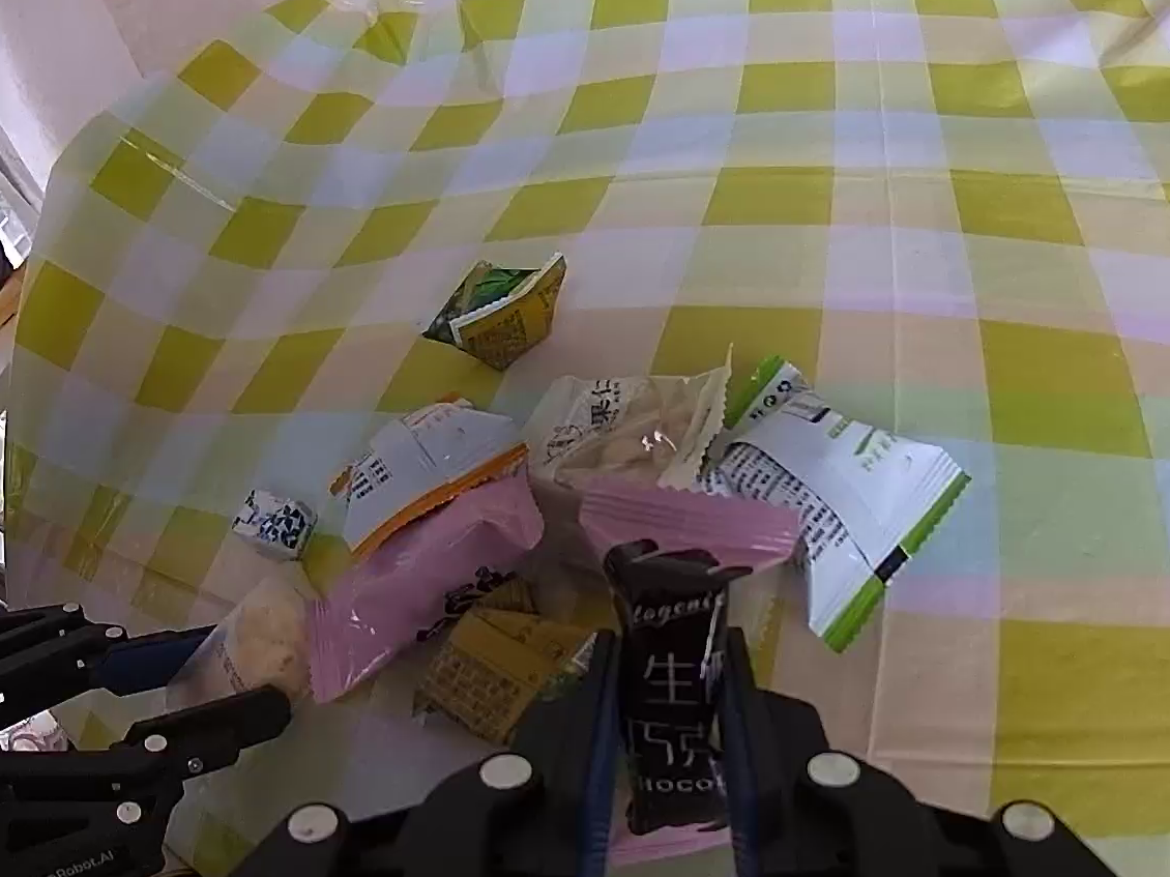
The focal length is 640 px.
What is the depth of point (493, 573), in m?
0.16
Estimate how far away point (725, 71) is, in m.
0.33
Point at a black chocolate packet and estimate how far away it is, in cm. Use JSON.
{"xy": [672, 595], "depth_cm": 10.4}
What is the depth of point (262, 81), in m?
0.34
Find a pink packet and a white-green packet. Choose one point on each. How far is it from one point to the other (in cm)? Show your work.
Pink packet: pixel (436, 566), depth ≈ 15.9 cm
White-green packet: pixel (868, 492), depth ≈ 14.7 cm
Difference across the image ≈ 11.0 cm
Depth difference = 15.9 - 14.7 = 1.2 cm
Total distance = √(difference across the image² + depth difference²) = √(11.0² + 1.2²) = 11.1 cm
